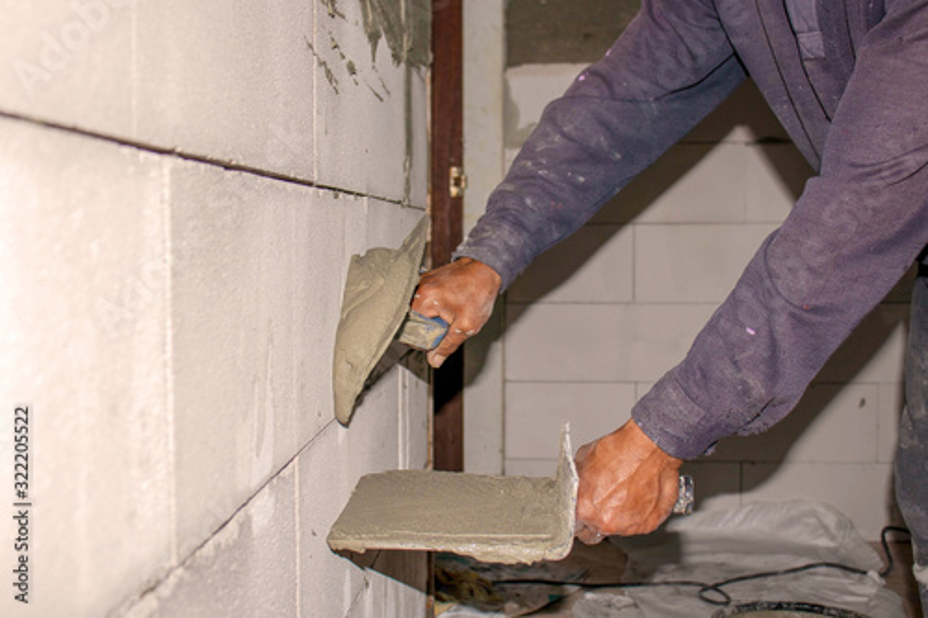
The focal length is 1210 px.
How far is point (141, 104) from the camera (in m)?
1.01
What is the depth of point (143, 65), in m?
1.01
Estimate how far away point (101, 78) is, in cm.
96.9
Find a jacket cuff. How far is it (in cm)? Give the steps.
Location: (496, 251)
Opposite edges: (466, 240), (524, 262)
Apparent span = √((524 - 466)² + (262 - 240)²) = 62 px
True span ≈ 8.5 cm
Depth = focal length · true span / apparent span = 1210 · 8.5 / 62 = 165.9 cm
